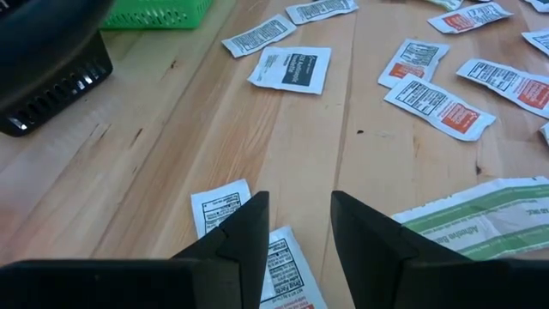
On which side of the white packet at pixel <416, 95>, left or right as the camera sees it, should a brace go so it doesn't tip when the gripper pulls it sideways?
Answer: left
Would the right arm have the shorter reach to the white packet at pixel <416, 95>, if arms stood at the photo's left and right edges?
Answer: yes
